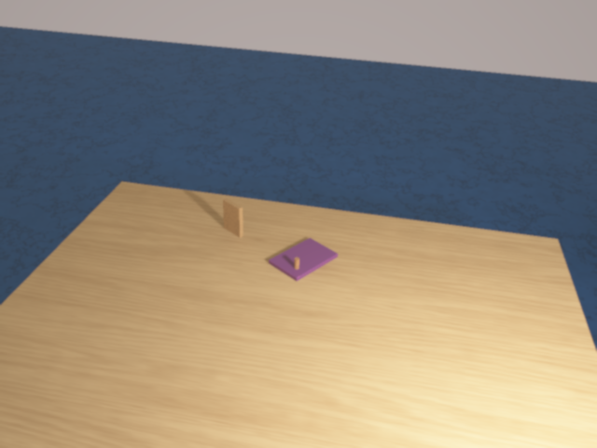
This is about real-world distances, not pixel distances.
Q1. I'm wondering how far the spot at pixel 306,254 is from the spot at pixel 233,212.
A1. approximately 7.3 inches

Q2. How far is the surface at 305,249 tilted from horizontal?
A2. approximately 0°

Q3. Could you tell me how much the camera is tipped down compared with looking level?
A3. approximately 32°

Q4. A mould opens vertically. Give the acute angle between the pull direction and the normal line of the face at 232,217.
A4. approximately 90°

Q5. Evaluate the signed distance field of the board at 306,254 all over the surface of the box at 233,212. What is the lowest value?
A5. approximately 4.4 inches

